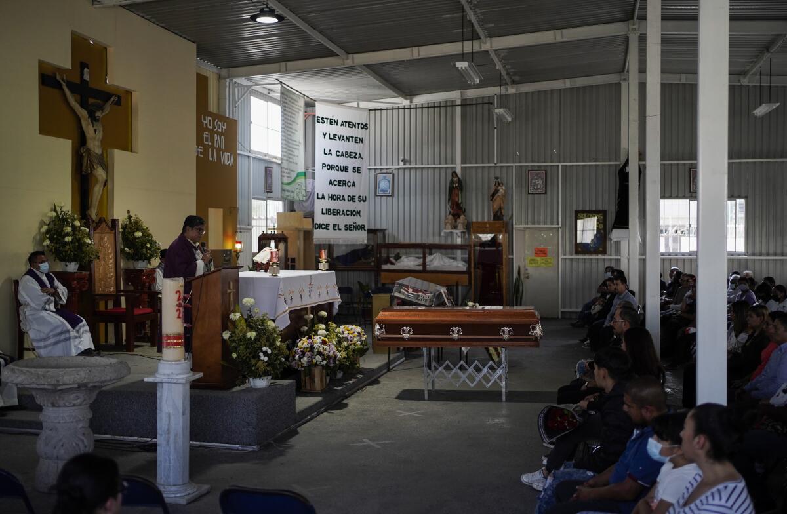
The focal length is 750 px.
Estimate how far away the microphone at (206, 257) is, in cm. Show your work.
Edges: (204, 241), (208, 271)
Real span parallel to the image plane ~ 35.3 cm
Span in the image = sqrt((208 - 204)**2 + (271 - 241)**2) = 30 px
Depth = focal length * real span / span in the image = 750 * 35.3 / 30 = 882.5 cm
